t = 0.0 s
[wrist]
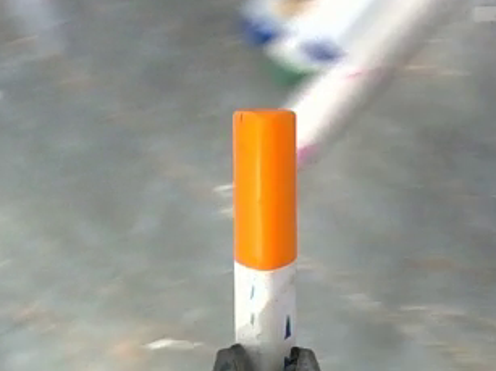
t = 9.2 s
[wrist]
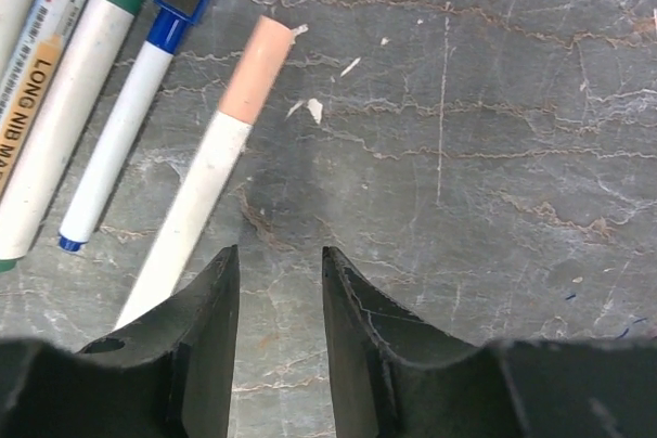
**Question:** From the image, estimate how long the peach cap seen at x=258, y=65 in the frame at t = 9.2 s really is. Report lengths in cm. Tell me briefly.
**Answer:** Approximately 3.2cm.

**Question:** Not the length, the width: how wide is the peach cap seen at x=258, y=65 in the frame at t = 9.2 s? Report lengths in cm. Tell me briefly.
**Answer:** 1.2cm, roughly.

